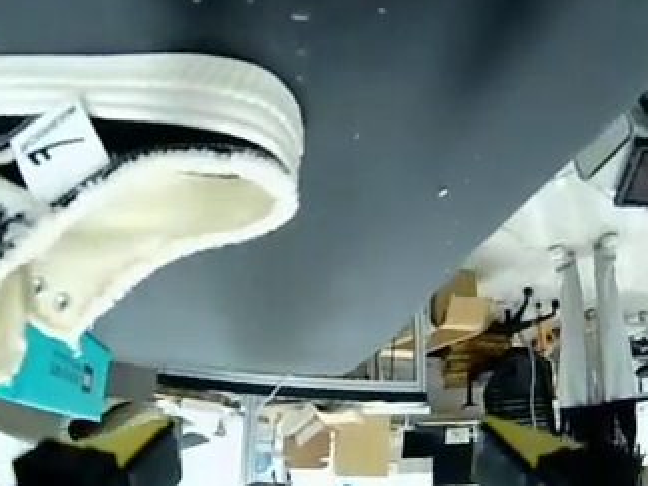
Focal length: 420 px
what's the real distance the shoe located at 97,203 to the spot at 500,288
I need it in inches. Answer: 98.0
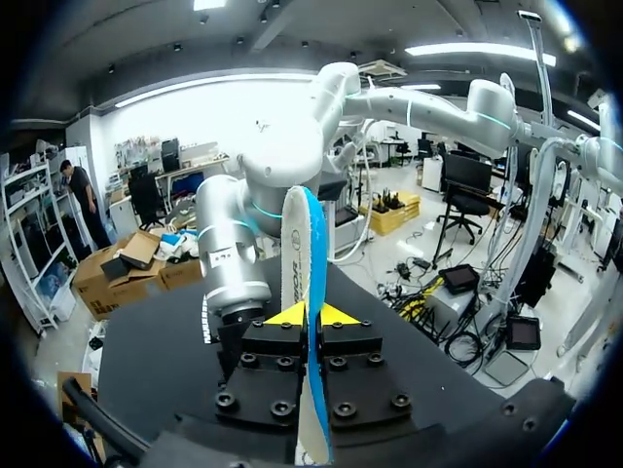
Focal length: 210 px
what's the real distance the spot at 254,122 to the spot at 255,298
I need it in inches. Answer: 186.0
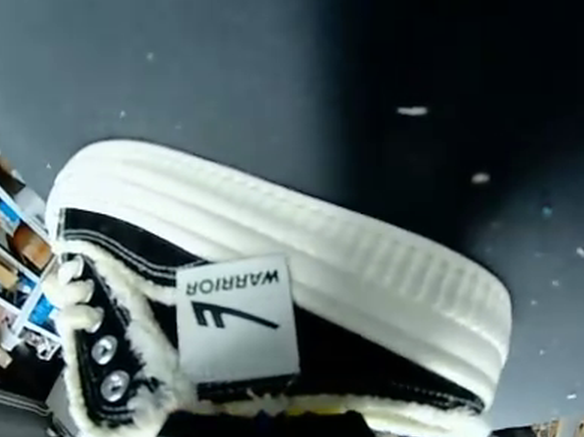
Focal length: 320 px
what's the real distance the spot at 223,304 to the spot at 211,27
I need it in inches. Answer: 3.0
